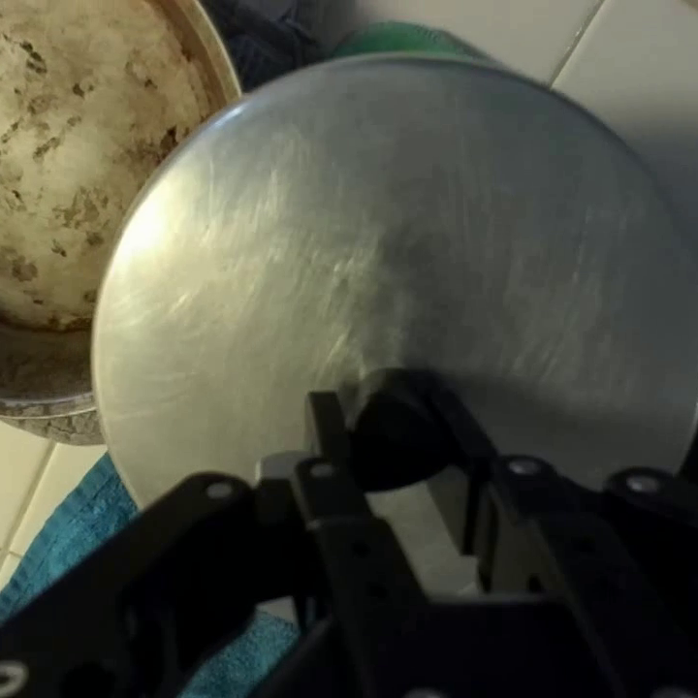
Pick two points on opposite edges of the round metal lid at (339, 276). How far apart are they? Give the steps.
Actual span ≈ 13.0 cm
Opposite edges: (103, 285), (691, 263)
Span in pixels = √((691 − 103)² + (285 − 263)²) = 588 px
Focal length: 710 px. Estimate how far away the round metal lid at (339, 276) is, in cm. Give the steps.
Depth = focal length × actual span ÷ span in pixels = 710 × 13.0 ÷ 588 = 15.7 cm
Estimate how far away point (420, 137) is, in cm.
14.9
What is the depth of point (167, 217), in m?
0.158
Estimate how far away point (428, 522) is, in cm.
17.1
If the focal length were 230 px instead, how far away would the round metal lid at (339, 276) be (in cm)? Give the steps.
Depth = focal length × actual span ÷ span in pixels = 230 × 13.0 ÷ 588 = 5.1 cm
